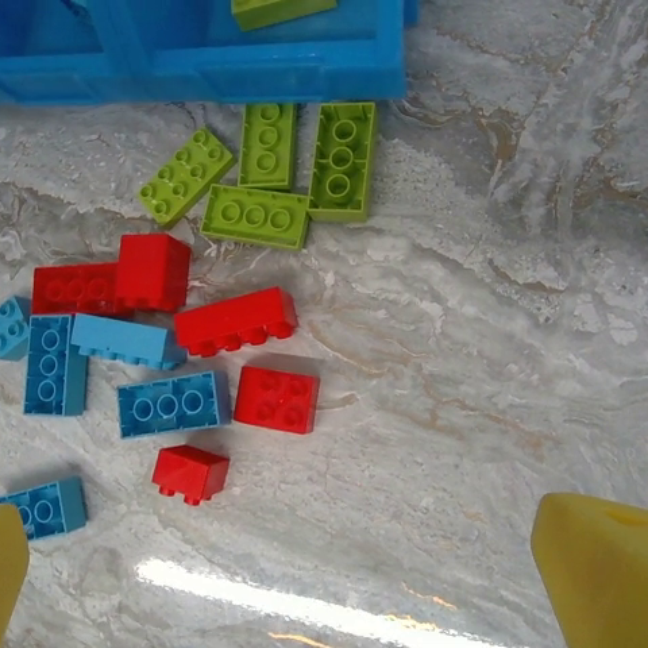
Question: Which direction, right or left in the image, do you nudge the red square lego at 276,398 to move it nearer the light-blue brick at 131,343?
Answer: left

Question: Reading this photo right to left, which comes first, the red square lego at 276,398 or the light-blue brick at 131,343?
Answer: the red square lego

